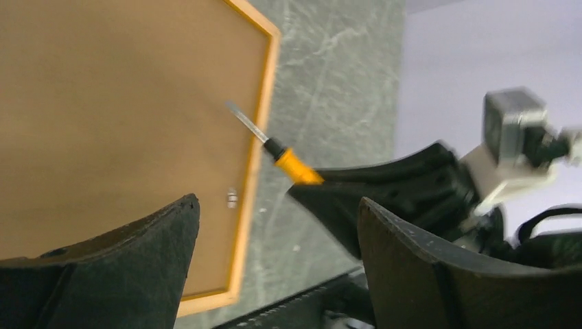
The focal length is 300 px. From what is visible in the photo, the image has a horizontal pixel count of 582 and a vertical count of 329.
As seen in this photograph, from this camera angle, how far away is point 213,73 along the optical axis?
0.303 meters

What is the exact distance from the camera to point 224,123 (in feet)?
1.045

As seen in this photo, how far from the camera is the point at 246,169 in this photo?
0.348m

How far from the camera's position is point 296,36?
43.2 cm

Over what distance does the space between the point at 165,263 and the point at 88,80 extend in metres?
0.176

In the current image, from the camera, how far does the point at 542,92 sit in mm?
674

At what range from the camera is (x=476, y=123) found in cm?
74.6

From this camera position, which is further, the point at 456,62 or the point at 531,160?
the point at 456,62

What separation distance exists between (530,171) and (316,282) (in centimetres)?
40.3

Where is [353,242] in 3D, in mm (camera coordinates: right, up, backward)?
(50, -61, -236)

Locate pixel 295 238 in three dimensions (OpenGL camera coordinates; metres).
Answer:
(0.008, -0.112, -0.456)

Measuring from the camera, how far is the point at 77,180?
0.699ft

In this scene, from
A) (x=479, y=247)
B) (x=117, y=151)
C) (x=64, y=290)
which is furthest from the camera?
(x=117, y=151)

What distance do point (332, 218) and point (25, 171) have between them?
21.4 cm

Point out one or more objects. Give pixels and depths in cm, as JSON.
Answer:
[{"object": "board", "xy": [124, 103], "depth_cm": 23.6}]

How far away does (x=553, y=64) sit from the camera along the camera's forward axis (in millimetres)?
668

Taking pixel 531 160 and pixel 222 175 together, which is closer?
pixel 531 160

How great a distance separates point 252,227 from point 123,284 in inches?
11.82
